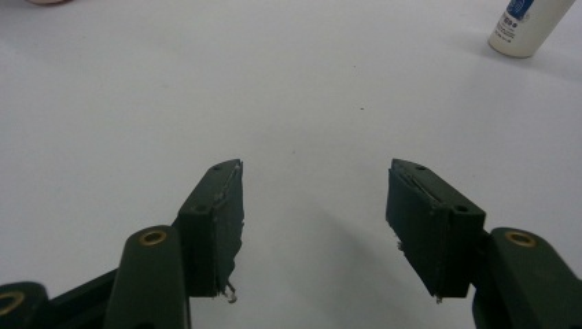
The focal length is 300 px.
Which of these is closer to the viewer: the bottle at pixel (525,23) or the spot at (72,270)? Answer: The spot at (72,270).
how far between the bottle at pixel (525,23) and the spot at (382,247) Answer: 17.8 cm.
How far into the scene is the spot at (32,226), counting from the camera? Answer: 12.5 cm.
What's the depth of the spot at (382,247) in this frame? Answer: 12.3 cm.
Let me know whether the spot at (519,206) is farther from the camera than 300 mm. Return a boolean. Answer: False
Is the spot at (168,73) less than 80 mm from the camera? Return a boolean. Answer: False
